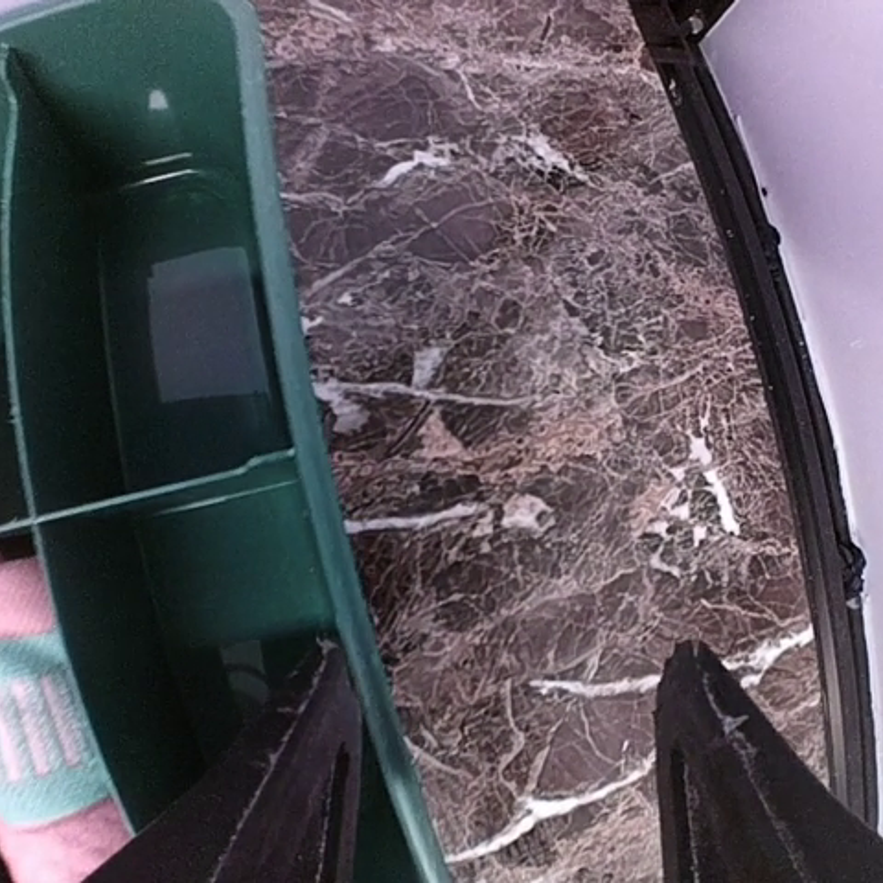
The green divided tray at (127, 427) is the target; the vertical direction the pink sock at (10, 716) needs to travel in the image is up.
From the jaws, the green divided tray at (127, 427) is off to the left as seen in the photo.
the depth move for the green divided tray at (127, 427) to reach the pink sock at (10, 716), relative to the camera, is closer
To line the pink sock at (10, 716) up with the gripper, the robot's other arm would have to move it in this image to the right.
